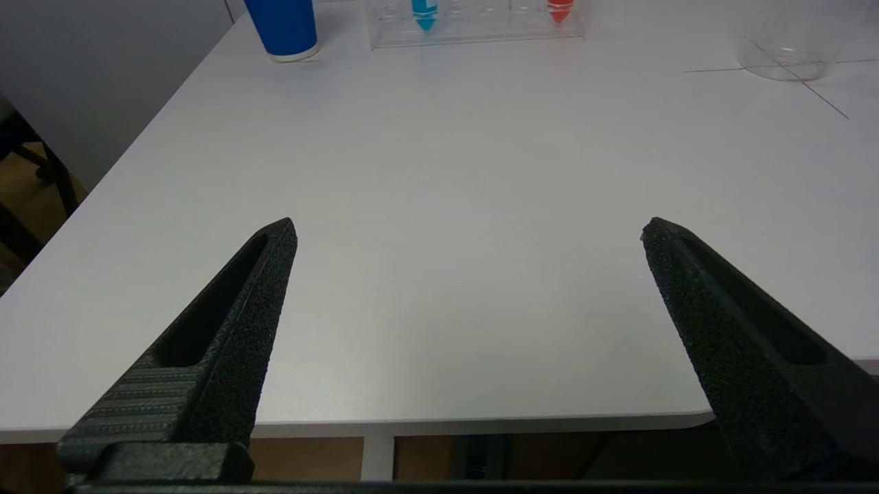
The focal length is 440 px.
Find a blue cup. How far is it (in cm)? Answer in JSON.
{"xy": [285, 45], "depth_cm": 48.4}
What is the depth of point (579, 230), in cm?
28.3
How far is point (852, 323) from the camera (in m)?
0.23
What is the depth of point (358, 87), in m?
0.44
